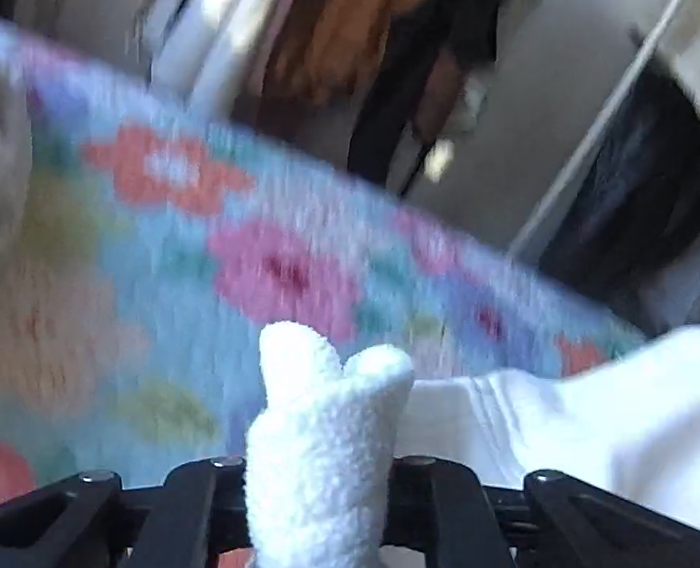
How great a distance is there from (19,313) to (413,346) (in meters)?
0.344

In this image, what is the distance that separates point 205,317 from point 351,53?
0.678m

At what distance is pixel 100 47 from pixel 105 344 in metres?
1.123

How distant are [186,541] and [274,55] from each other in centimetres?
97.5

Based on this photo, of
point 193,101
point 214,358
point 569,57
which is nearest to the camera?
point 214,358

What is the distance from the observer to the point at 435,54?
94.6 cm

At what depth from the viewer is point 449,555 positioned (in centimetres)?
7.0

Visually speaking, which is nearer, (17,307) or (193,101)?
(17,307)

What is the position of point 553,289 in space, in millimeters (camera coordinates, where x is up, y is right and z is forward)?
(-7, 309, 873)

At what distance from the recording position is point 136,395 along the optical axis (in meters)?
0.352

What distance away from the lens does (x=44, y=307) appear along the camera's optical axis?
0.370 m

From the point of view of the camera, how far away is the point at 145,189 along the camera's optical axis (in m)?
0.544

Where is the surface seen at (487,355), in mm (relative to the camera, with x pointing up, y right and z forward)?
(-74, 143, 608)

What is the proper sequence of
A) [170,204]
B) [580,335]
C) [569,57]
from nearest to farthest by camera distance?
[170,204] → [580,335] → [569,57]

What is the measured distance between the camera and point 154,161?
0.595 metres

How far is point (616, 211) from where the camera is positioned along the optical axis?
106.2 centimetres

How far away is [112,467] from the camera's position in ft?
0.994

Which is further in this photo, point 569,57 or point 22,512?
point 569,57

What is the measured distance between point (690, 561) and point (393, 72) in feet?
3.239

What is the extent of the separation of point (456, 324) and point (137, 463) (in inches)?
15.59

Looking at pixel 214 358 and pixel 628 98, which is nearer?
pixel 214 358

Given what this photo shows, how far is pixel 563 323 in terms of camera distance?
2.590 feet

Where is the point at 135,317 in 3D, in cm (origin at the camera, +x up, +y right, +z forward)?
(-2.4, -15.2, 40.4)
